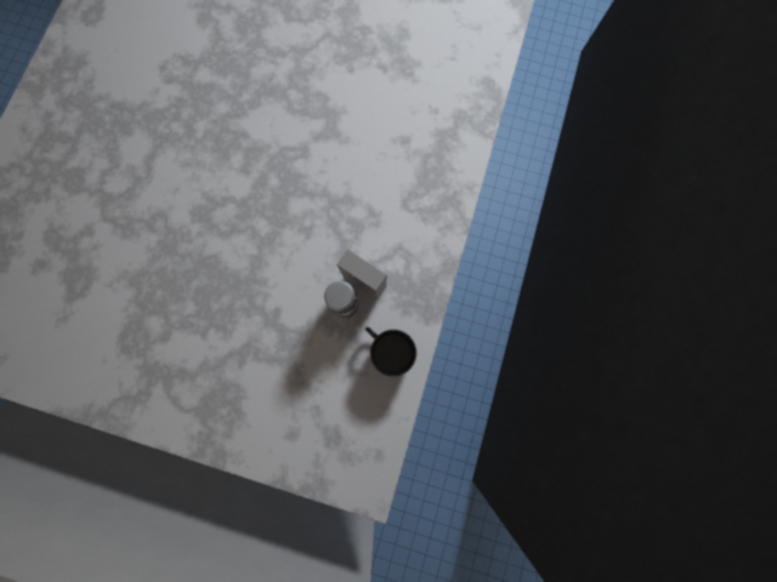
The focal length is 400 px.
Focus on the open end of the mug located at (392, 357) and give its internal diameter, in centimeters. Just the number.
8.0

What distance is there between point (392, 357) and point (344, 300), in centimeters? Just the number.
18.4

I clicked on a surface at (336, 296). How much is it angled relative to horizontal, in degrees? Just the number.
0

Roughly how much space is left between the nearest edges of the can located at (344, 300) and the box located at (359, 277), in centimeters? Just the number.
1.7

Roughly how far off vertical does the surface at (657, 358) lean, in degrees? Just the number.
0

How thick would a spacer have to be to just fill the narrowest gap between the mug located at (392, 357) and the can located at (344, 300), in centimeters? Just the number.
3.7

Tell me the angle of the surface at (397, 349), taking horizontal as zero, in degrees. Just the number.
0

